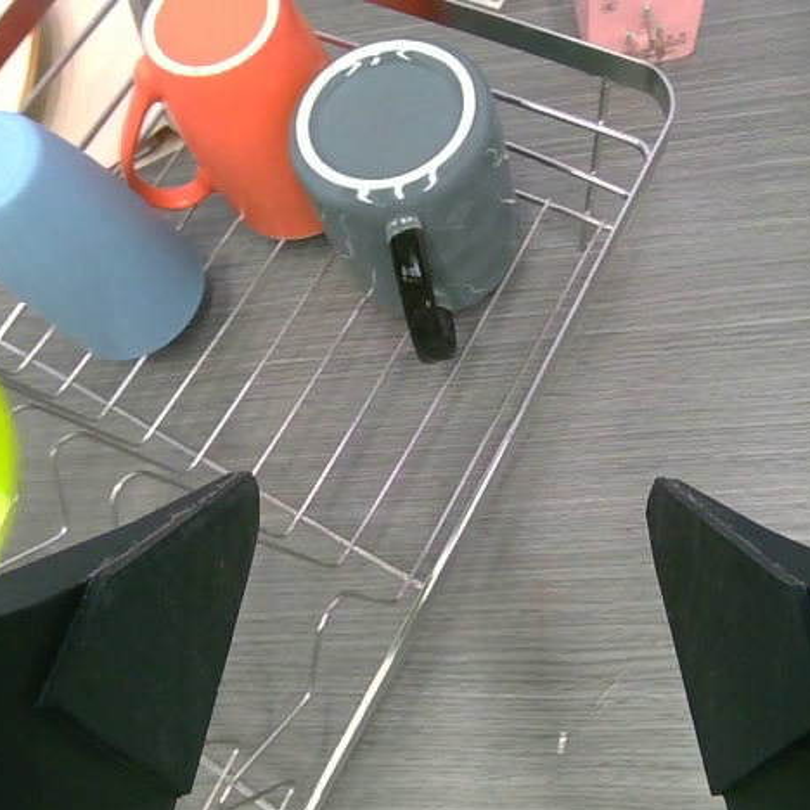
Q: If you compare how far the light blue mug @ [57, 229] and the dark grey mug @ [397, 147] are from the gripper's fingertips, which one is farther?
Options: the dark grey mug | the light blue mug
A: the light blue mug
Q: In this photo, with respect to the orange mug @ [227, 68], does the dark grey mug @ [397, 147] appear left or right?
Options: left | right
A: right
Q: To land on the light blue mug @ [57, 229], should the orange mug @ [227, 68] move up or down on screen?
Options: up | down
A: down
